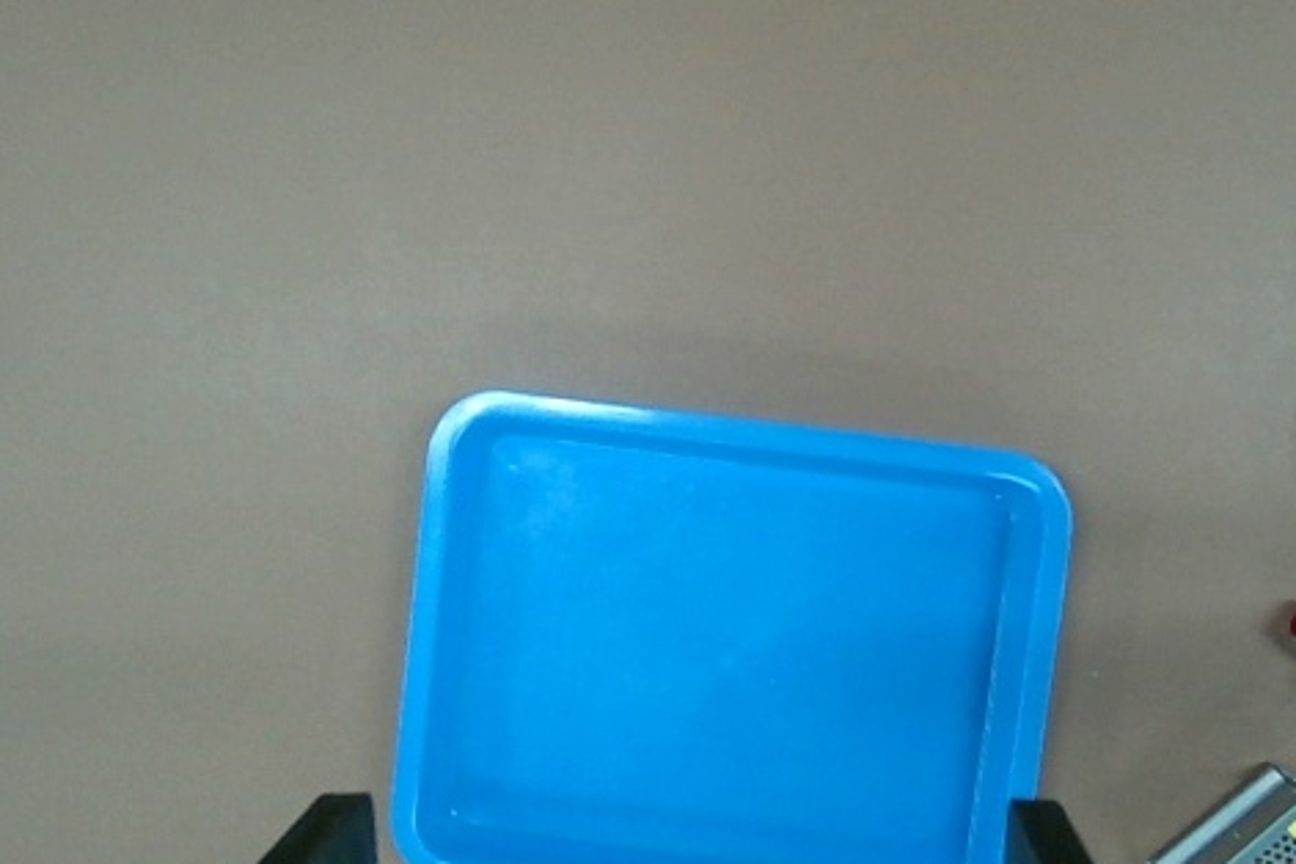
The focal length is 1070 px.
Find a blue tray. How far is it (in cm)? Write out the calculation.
Position in the image: (733, 661)
Edge pixels: (410, 633), (1043, 710)
Size in pixels = sqrt((1043 - 410)**2 + (710 - 633)**2) = 638 px
Real size ~ 33.0 cm
Distance from the camera = focal length * real size / size in pixels = 1070 * 33.0 / 638 = 55.3 cm
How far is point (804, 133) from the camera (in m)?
0.570
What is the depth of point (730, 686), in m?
0.580
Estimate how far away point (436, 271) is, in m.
0.575
